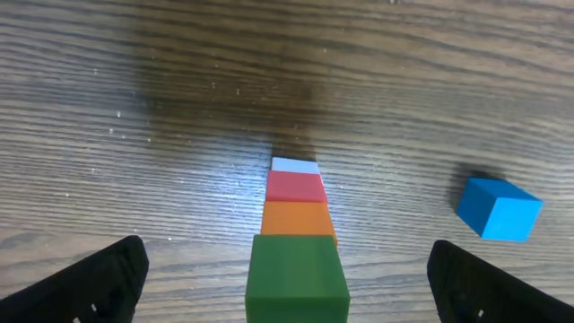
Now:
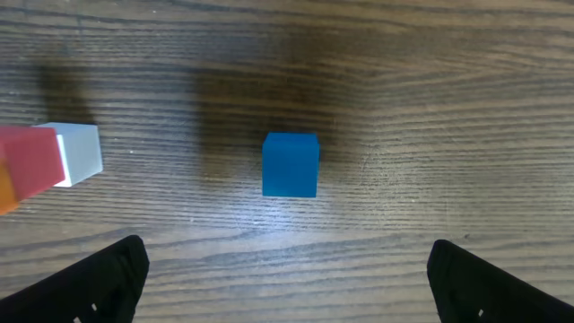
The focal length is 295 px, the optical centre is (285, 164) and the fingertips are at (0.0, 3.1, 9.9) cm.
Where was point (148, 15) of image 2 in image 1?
[396, 70]
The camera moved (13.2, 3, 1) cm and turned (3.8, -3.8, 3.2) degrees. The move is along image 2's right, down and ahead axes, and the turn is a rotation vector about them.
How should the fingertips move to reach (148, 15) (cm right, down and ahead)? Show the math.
Same point in image 1: (396, 70)
Lens distortion: small
Without the rotation = (396, 70) rotated by (-3.8, 3.8, -3.2) degrees = (411, 82)
Disparity in x = 411 − 148 = 263 px
Pixels from centre = 411 − 285 = 126 px
Depth = (focal length × move right − pixels from centre × move ahead) ÷ disparity = (295 × 13.2 − 126 × 1) ÷ 263 = (3894 − 126) ÷ 263 = 3768 ÷ 263 = 14.3 cm
Right of the camera = (x − centre x) × depth ÷ focal length = (148 − 285) × 14.3 ÷ 295 = -6.6 cm
Down from the camera = (y − centre y) × depth ÷ focal length = (15 − 164) × 14.3 ÷ 295 = -7.2 cm
Offset = (right, down, depth) − fingertips = (-6.6, -7.2, 14.3) − (0.0, 3.1, 9.9) = (-6.6, -10.3, 4.4) cm
Is that point where the fingertips would close? no
